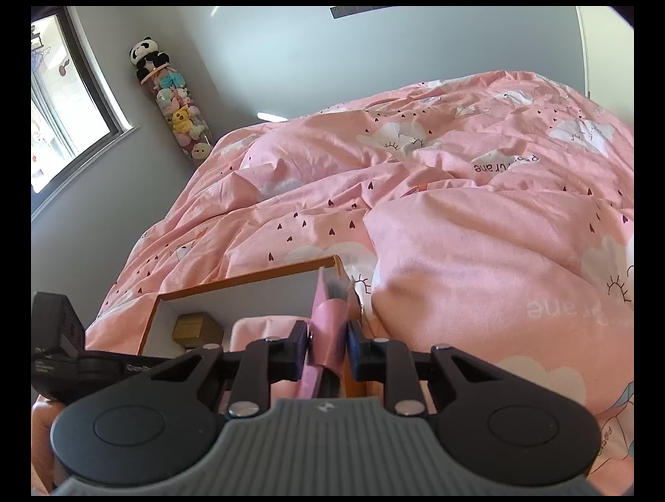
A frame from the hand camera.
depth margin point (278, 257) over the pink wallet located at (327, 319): 13.9 inches
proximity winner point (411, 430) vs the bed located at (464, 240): point (411, 430)
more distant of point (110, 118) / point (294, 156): point (110, 118)
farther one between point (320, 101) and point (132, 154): point (320, 101)
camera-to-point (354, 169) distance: 24.3 inches
